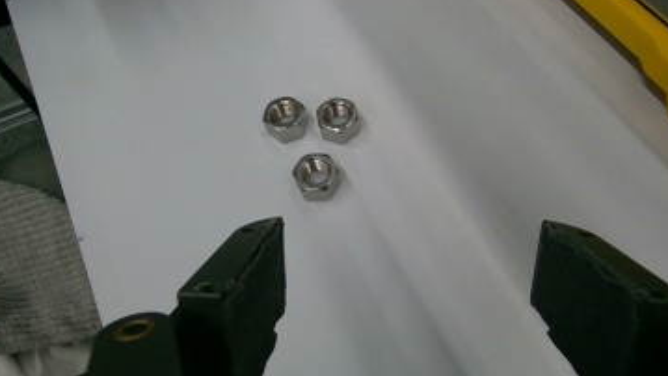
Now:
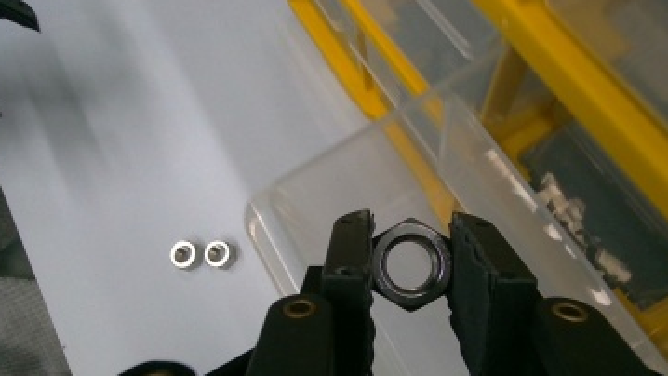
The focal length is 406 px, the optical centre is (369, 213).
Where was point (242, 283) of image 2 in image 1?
[372, 159]
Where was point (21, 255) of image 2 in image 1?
[22, 163]
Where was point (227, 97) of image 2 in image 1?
out of view
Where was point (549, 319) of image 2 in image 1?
on the gripper
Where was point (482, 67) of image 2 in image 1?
out of view
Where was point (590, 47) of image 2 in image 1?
out of view
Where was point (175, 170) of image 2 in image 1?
[267, 24]
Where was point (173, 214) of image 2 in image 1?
[264, 74]
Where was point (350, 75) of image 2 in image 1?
out of view
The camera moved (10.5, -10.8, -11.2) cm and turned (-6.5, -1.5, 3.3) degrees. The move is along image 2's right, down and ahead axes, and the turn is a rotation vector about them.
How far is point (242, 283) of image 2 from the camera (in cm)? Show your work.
Same point in image 1: (372, 159)
Lens distortion: small
Corrected for the turn = (372, 159) rotated by (6.5, 1.5, -3.3) degrees = (378, 111)
Disparity in y = 111 - 283 = -172 px
Pixels from centre = 111 - 213 = -102 px
Depth = (focal length * move down - pixels from centre * move ahead) / disparity = (406 * (-10.8) - (-102) * (-11.2)) / (-172) = (-4384.8 - 1142.4) / (-172) = -5527.2 / (-172) = 32.1 cm
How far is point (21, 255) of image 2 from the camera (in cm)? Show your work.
Same point in image 1: (22, 163)
Lens distortion: small
Corrected for the turn = (22, 163) rotated by (6.5, 1.5, -3.3) degrees = (31, 137)
Disparity in y = 137 - 255 = -118 px
Pixels from centre = 137 - 213 = -76 px
Depth = (focal length * move down - pixels from centre * move ahead) / disparity = (406 * (-10.8) - (-76) * (-11.2)) / (-118) = (-4384.8 - 851.2) / (-118) = -5236 / (-118) = 44.4 cm
